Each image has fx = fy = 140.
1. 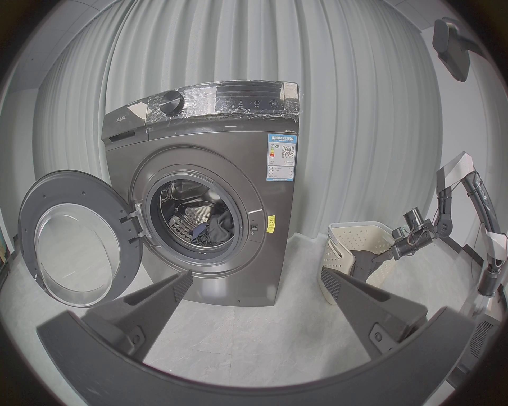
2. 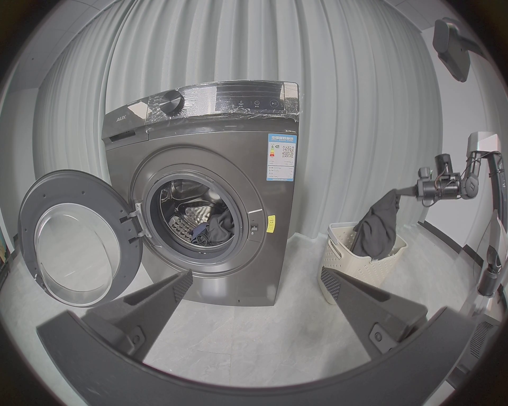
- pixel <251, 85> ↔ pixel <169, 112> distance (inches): 7.7
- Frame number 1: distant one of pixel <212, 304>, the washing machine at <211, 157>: pixel <212, 304>
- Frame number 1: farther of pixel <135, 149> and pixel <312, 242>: pixel <312, 242>
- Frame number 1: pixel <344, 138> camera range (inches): 30.3
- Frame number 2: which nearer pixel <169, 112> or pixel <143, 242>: pixel <169, 112>
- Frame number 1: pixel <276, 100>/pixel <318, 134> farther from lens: pixel <318, 134>
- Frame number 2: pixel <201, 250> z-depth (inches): 19.7
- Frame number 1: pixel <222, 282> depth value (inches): 18.7
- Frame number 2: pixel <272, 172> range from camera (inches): 12.7
